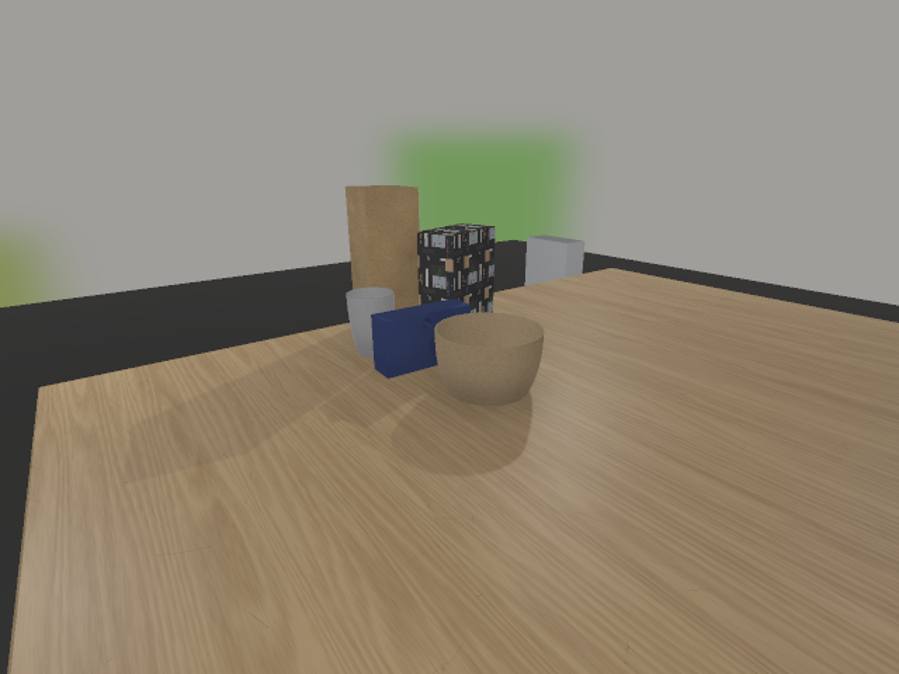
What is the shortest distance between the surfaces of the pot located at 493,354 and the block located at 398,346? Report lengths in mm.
24 millimeters.
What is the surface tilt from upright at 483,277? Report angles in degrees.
0 deg.
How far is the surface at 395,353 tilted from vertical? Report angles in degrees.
0 deg.
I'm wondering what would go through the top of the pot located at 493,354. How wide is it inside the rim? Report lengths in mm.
112 millimeters.
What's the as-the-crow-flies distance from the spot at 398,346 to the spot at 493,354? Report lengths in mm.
135 millimeters.
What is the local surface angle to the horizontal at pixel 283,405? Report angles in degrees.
0 deg.
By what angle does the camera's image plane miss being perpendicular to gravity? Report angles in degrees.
70 deg.
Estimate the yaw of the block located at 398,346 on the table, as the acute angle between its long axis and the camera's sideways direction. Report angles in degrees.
35 deg.
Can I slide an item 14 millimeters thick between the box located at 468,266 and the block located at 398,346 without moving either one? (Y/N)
N.
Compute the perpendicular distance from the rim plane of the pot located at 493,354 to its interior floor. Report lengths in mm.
59 millimeters.
